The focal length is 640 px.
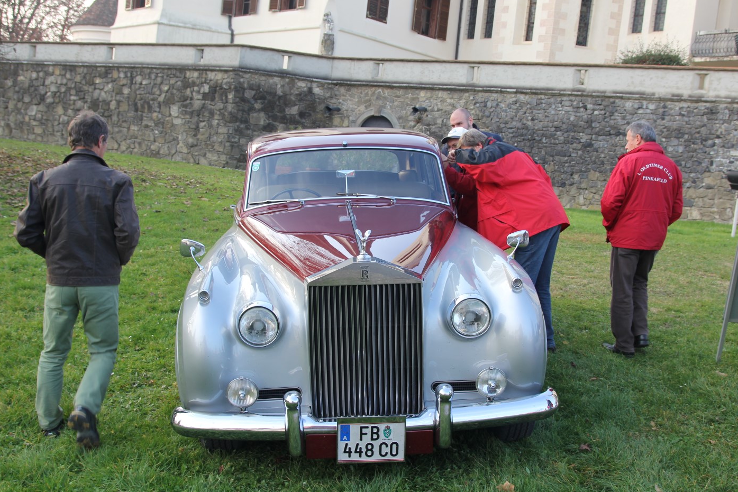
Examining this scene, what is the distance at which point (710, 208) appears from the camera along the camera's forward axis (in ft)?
60.1

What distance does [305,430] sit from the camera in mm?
3113

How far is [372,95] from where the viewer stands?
864 inches

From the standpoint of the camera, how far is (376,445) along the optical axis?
3138 millimetres

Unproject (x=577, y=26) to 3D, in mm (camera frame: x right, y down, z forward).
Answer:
(8668, -9094, 26540)

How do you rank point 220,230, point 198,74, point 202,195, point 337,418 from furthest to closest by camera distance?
point 198,74
point 202,195
point 220,230
point 337,418

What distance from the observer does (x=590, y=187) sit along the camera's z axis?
64.3 feet

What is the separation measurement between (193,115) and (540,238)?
61.4 ft

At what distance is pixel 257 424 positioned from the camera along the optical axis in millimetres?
3143

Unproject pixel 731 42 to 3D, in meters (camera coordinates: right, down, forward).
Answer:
(13.79, -7.74, 24.33)

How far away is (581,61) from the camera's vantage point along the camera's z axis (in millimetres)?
26825

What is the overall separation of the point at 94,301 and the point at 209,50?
65.7 ft

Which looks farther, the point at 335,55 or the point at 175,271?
the point at 335,55

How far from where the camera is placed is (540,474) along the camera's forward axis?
11.1 ft

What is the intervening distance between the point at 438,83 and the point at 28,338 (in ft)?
58.1

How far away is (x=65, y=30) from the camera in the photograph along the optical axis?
38.4m

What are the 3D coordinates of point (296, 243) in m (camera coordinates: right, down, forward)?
(-0.42, -0.02, 3.75)

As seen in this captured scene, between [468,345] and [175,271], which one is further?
[175,271]

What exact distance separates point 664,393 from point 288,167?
124 inches

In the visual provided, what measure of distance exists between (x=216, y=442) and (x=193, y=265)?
432 cm

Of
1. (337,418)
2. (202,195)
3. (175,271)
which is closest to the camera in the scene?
(337,418)

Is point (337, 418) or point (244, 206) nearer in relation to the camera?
point (337, 418)

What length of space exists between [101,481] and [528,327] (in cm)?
233
